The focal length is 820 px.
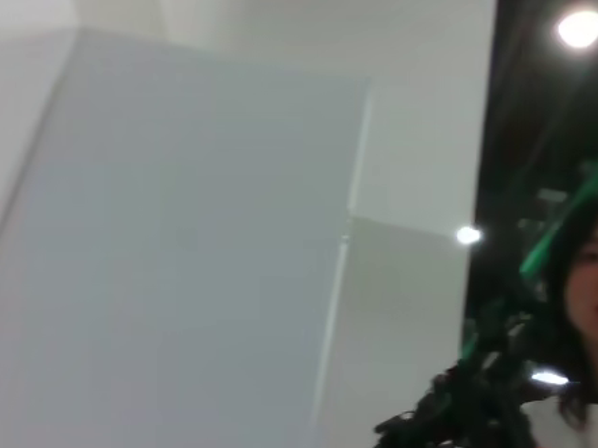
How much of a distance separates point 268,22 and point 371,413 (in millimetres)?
1117

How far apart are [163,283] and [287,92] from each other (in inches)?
11.63

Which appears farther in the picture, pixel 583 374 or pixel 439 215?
pixel 439 215

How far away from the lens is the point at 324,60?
2252 millimetres

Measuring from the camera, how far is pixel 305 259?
928 mm

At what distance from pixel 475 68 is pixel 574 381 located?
126.5 cm

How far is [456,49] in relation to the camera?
7.538 ft

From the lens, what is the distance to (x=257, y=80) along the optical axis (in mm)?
1033

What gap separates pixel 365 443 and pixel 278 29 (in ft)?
3.77

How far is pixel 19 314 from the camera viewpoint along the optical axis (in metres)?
0.87

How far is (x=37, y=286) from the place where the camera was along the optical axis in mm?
887

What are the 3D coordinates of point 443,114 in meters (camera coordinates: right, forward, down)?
(0.379, 2.191, -0.289)

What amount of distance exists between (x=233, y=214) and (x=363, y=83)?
0.816 feet

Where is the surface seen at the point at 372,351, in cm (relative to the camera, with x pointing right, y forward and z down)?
(16.7, 187.7, 29.0)

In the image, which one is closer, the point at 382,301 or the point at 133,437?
the point at 133,437

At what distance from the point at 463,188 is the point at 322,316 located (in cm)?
126.1

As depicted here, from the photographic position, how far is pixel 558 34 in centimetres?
372.5

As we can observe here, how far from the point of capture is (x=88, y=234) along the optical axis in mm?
920

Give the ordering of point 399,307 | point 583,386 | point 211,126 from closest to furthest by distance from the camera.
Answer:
point 211,126 → point 583,386 → point 399,307

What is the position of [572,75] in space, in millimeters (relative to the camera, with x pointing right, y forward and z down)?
(1255, 3858, -684)

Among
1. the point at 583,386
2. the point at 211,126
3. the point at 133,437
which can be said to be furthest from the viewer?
the point at 583,386

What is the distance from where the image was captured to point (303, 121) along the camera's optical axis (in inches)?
39.81

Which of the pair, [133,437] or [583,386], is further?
[583,386]
